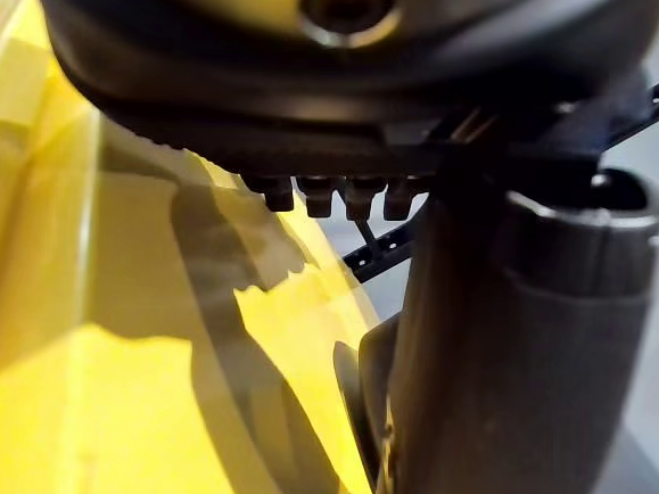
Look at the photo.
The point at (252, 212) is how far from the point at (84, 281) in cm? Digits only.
7.9
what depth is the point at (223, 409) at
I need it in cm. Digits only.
7.2
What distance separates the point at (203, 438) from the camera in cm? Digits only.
6.3
